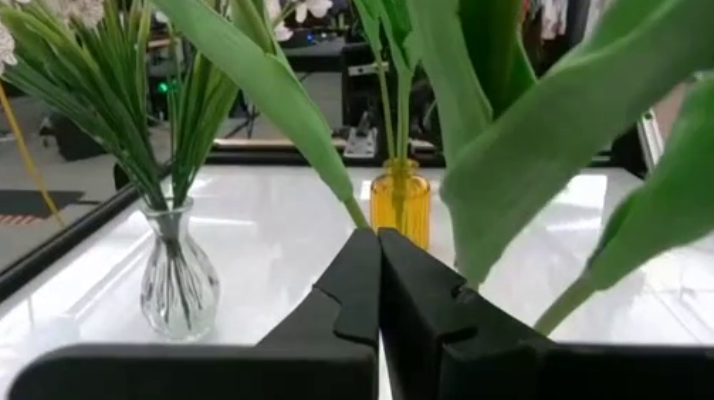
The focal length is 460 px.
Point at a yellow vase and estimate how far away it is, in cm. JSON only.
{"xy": [402, 189], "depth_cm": 46.1}
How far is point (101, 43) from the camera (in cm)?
26.7
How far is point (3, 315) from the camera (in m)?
0.40
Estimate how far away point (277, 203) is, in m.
0.62
